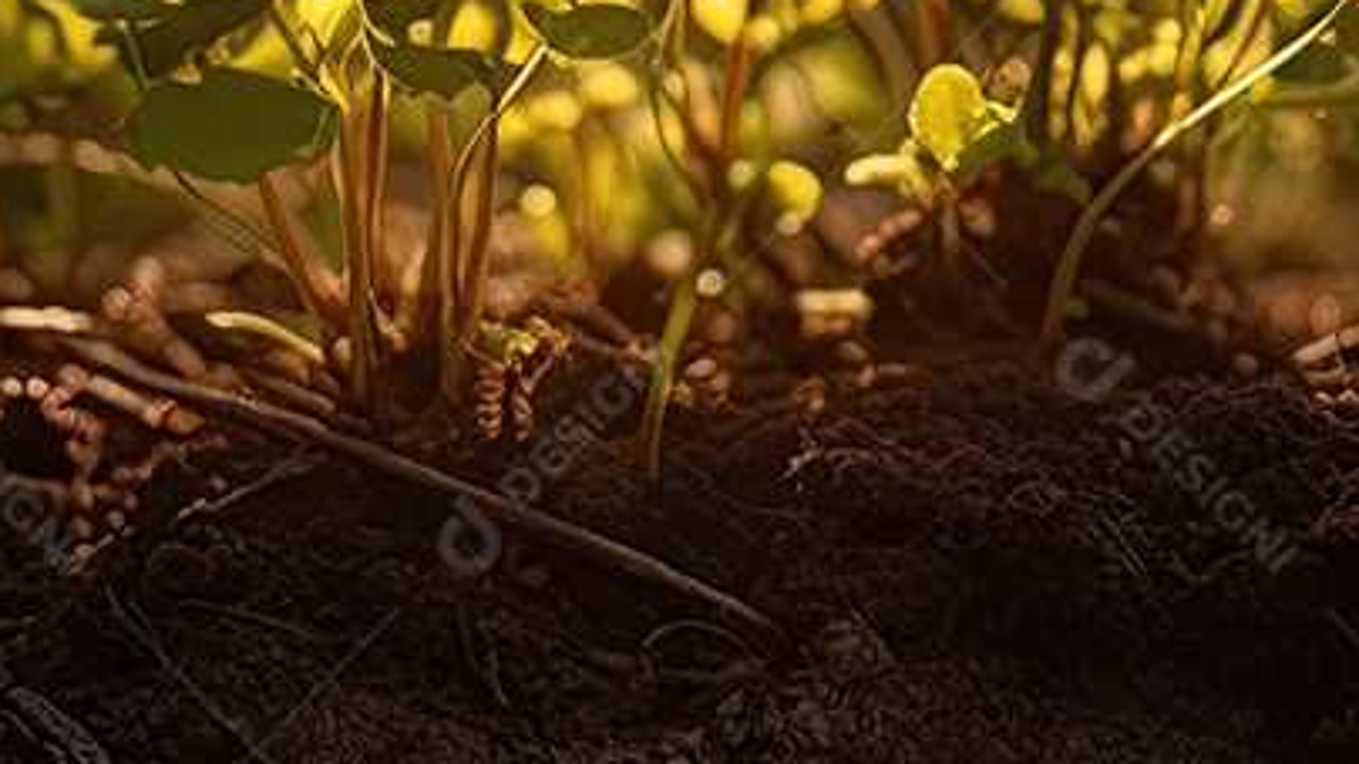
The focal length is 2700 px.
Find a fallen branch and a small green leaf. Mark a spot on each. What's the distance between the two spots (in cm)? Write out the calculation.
Fallen branch: at (418, 476), depth ≈ 25.1 cm
Small green leaf: at (230, 126), depth ≈ 23.8 cm
Offset in the image plane ≈ 3.5 cm
Depth offset = 25.1 − 23.8 = 1.3 cm
Total distance = √(offset in the image plane² + depth offset²) = √(3.5² + 1.3²) = 3.7 cm
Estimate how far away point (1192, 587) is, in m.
0.237
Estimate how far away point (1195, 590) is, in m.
0.237
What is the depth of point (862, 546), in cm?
24.8
